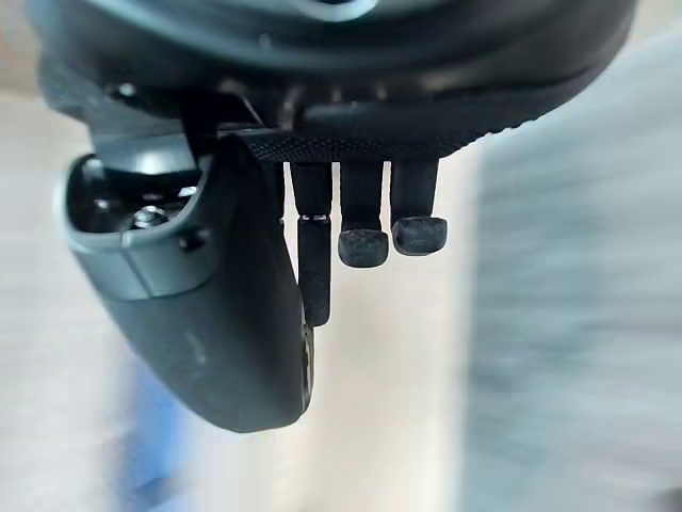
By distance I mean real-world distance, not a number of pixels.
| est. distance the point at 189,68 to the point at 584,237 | 63.6 cm. |
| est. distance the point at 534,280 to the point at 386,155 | 58.6 cm. |
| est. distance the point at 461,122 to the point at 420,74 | 2.1 cm. |
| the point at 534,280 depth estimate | 57.9 cm. |
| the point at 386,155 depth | 9.9 cm. |
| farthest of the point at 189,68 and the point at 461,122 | The point at 461,122. |
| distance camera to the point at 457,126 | 6.6 cm. |
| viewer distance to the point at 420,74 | 4.7 cm. |
